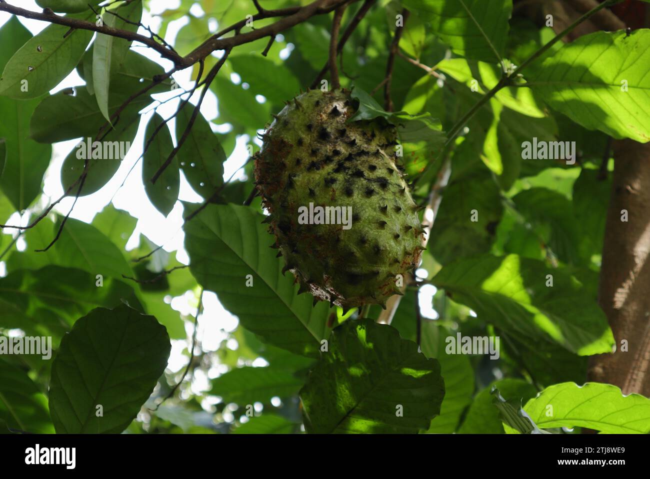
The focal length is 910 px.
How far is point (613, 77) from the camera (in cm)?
80.8
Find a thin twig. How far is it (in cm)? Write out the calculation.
Location: (392, 60)
Edge pixels: (385, 108), (403, 8)
Apparent size = sqrt((403 - 385)^2 + (108 - 8)^2) = 102 px
Actual size ≈ 10.7 cm
Depth = focal length * actual size / apparent size = 910 * 10.7 / 102 = 95.5 cm
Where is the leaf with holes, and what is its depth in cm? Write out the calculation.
Location: (372, 384)
Edge pixels: (300, 390), (442, 379)
Apparent size = sqrt((442 - 300)^2 + (390 - 379)^2) = 142 px
Actual size ≈ 11.7 cm
Depth = focal length * actual size / apparent size = 910 * 11.7 / 142 = 75.0 cm
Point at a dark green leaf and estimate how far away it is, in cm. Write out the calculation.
Location: (270, 289)
Edge pixels: (186, 203), (317, 354)
Apparent size = sqrt((317 - 186)^2 + (354 - 203)^2) = 200 px
Actual size ≈ 18.7 cm
Depth = focal length * actual size / apparent size = 910 * 18.7 / 200 = 85.1 cm
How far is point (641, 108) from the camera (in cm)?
80.2
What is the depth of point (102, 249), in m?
0.982
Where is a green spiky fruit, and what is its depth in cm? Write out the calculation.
Location: (338, 181)
Edge pixels: (301, 95), (374, 302)
Apparent size = sqrt((374 - 301)^2 + (302 - 95)^2) = 219 px
Actual size ≈ 17.6 cm
Depth = focal length * actual size / apparent size = 910 * 17.6 / 219 = 73.1 cm
